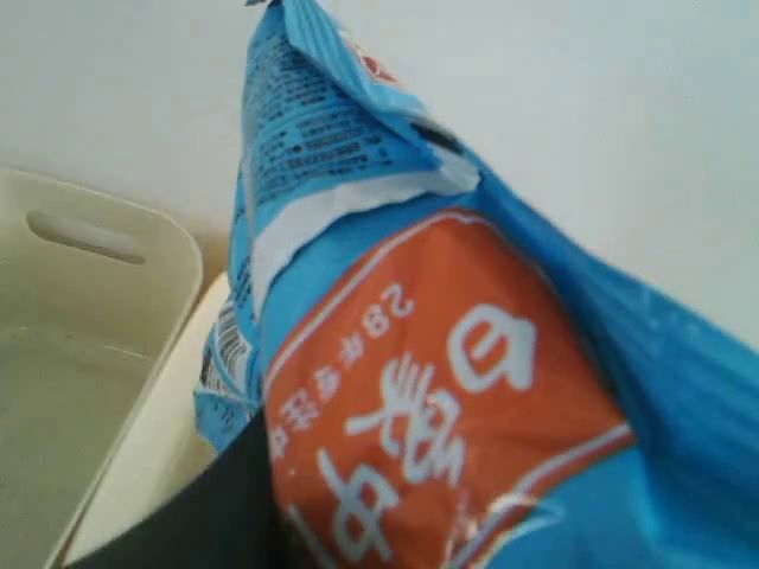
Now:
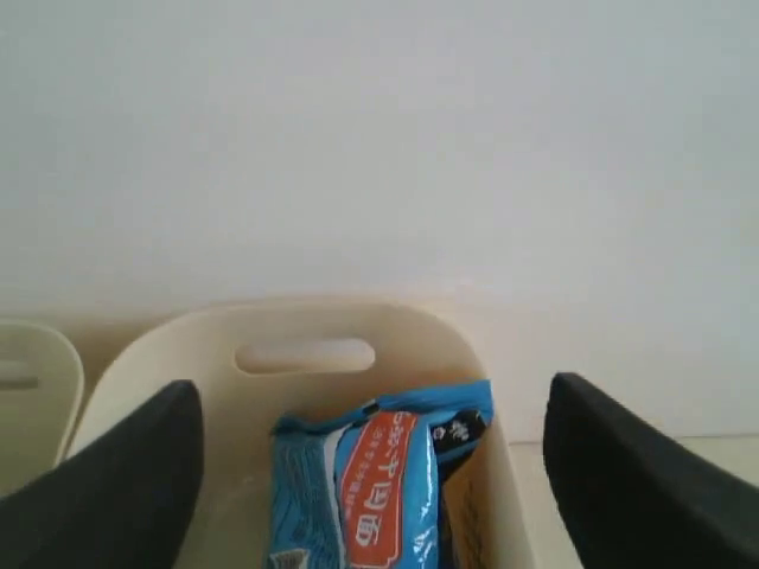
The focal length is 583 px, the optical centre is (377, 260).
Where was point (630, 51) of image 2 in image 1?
[729, 179]
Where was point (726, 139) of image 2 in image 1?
out of view
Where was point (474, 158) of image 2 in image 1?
[577, 213]
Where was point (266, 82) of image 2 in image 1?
[448, 110]
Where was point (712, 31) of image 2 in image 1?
out of view
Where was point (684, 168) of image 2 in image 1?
[731, 273]
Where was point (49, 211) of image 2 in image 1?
[229, 143]
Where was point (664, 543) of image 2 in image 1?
on the gripper
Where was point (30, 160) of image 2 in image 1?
[237, 103]
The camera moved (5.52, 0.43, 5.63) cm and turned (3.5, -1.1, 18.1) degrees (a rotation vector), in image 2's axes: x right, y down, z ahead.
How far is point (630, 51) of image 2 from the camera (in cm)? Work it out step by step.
Match in image 1: (729, 179)
Lens distortion: small
Without the rotation = (729, 179) rotated by (-3.5, 1.1, -18.1) degrees = (703, 107)
Disparity in x = 703 - 630 = 73 px
Pixels from centre = 703 - 377 = 326 px
Depth = (focal length * move right - pixels from centre * move ahead) / disparity = (583 * 5.52 - 326 * 5.63) / 73 = (3218.16 - 1835.38) / 73 = 1382.78 / 73 = 18.9 cm
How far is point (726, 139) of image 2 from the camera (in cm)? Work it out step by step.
Match in image 1: out of view, so can't triangulate
Estimated depth ≈ 22.4 cm
